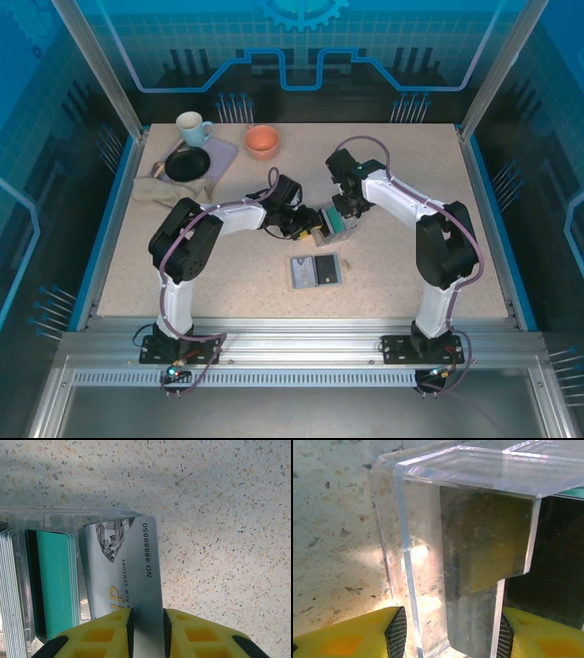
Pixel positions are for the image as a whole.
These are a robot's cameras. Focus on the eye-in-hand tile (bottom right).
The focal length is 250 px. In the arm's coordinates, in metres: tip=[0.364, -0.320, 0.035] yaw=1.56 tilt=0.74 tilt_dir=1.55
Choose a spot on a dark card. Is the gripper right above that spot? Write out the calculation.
Dark card: pixel (575, 560)
Spot straight below the gripper: (415, 590)
Offset right in the picture ≈ 0.036 m
Offset up in the picture ≈ 0.023 m
Picture right, in the arm's axes = (cos(yaw), sin(yaw)) = (cos(1.56), sin(1.56)) = (0.011, 1.000)
Picture up, in the arm's axes = (-sin(yaw), cos(yaw)) = (-1.000, 0.011)
Move = offset right × picture right + offset up × picture up = 0.036 × (0.011, 1.000) + 0.023 × (-1.000, 0.011) = (-0.023, 0.036) m
Goal = tip + move = (0.364, -0.320) + (-0.023, 0.036) = (0.341, -0.284) m
Length of the move = √((-0.023)² + 0.036²) = 0.043 m
Lined up (within 0.02 m)? 0.043 ≥ 0.02, so no
